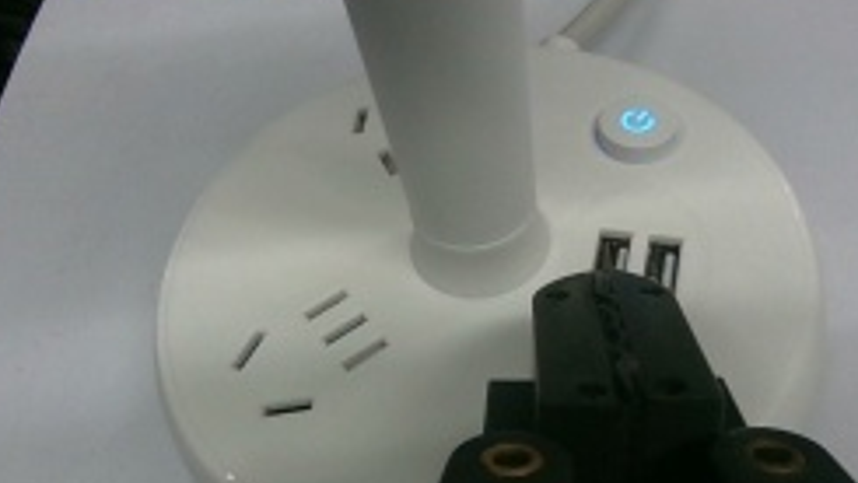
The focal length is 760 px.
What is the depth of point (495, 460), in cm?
7.3
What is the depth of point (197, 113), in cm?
20.6
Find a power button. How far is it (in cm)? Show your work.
Position in the image: (635, 127)
Endpoints: (597, 131), (677, 131)
Apparent size = 677 − 597 = 80 px
Actual size ≈ 1.5 cm
Depth = focal length × actual size ÷ apparent size = 760 × 1.5 ÷ 80 = 14.2 cm
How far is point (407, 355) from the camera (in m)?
0.122
